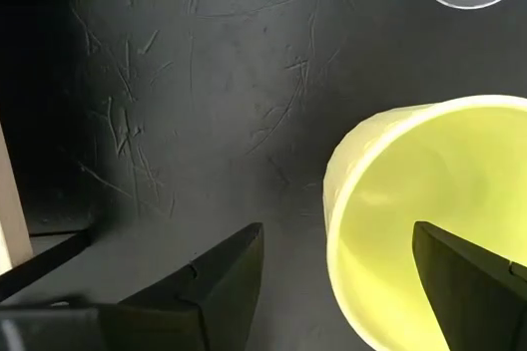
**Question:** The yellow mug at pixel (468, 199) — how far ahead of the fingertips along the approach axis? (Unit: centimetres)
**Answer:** Approximately 6.0 centimetres

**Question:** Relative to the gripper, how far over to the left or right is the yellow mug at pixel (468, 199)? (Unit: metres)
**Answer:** 0.073 metres to the right

